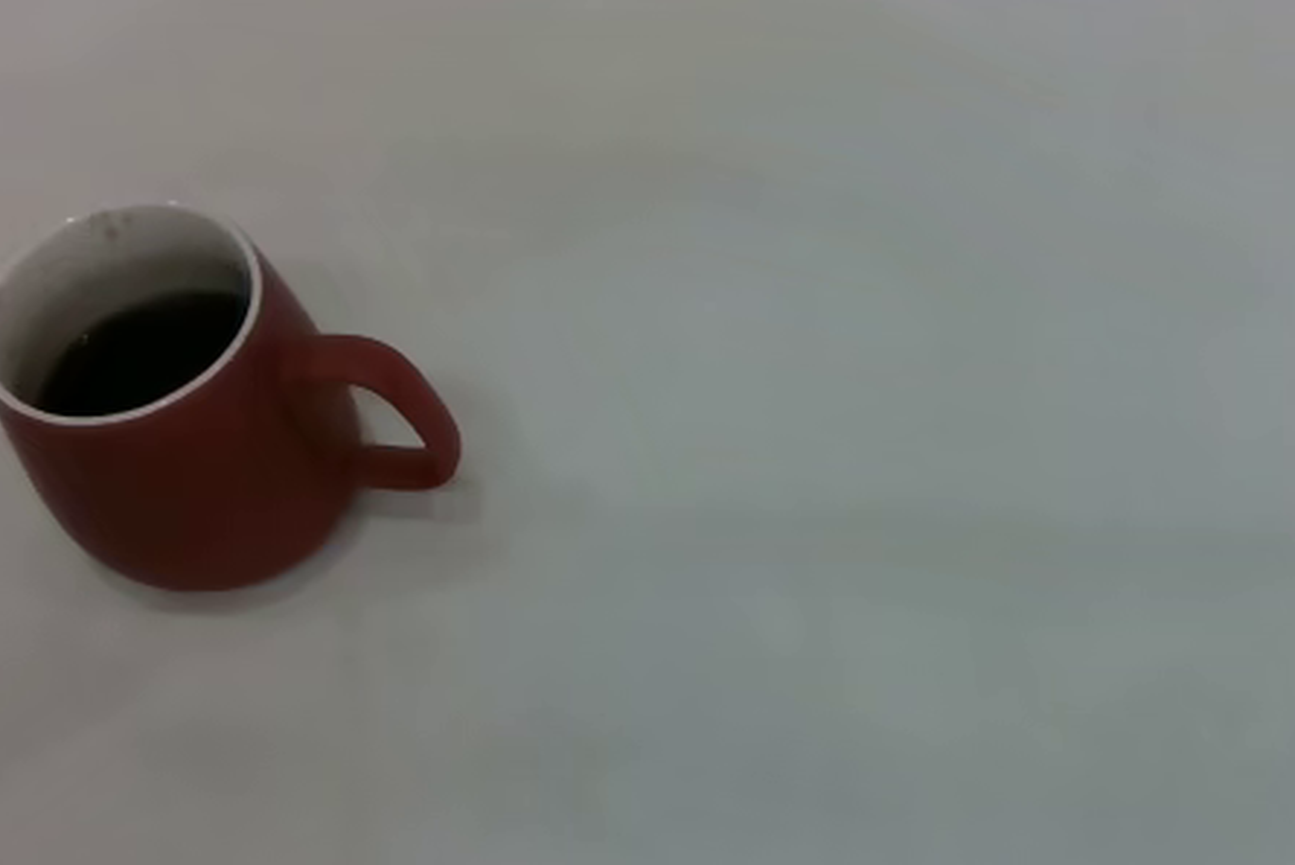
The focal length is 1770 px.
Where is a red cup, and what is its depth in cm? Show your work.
Pixel: (225, 479)
Opposite edges: (110, 209), (301, 559)
Apparent span = √((301 − 110)² + (559 − 209)²) = 399 px
Physical span ≈ 11.8 cm
Depth = focal length × physical span / apparent span = 1770 × 11.8 / 399 = 52.3 cm
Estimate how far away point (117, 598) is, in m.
0.570
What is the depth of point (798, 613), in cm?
56.8
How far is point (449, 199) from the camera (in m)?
0.656
